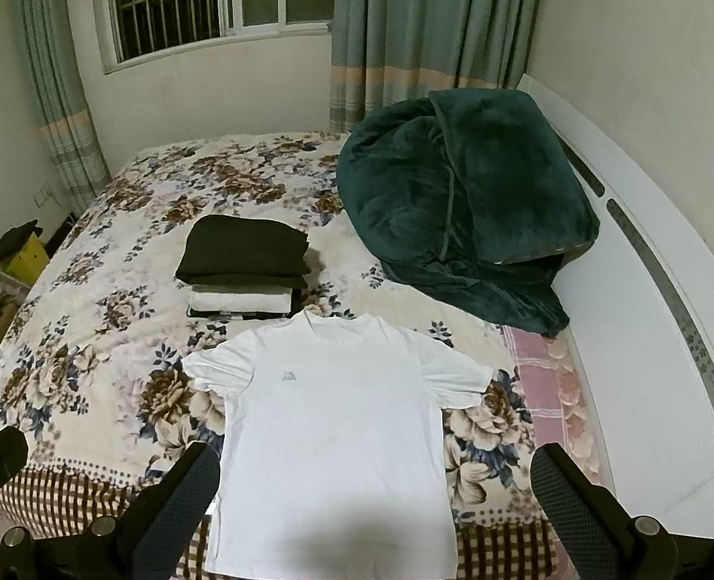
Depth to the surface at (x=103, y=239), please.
I'd say 117.1 cm.
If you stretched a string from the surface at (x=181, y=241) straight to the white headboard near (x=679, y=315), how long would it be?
I get 136.2 cm.
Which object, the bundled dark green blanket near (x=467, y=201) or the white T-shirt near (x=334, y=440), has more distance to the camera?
It would be the bundled dark green blanket.
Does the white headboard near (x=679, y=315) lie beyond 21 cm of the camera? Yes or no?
Yes
